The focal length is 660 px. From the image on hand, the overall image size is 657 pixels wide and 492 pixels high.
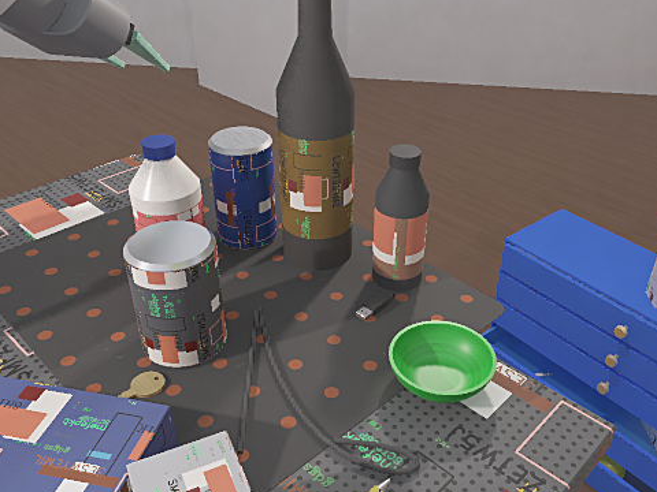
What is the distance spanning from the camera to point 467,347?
1.903 ft

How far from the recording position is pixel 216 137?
0.69 m

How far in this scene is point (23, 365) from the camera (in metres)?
0.59

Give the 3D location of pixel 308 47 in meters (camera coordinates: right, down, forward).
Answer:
(-0.017, -0.179, 0.594)

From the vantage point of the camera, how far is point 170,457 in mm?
418

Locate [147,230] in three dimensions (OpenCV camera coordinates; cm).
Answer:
(-15.2, -1.3, 56.6)

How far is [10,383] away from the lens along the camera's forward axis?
49.4 cm

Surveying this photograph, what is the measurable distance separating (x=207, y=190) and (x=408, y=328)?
380 millimetres

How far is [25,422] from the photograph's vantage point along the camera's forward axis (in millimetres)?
463

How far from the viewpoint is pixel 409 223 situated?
0.63m

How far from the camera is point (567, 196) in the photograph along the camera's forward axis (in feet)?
8.84

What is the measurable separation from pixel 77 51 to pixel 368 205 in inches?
80.32

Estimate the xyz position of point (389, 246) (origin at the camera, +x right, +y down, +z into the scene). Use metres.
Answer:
(0.060, 0.001, 0.647)

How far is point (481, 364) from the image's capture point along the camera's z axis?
0.56 m
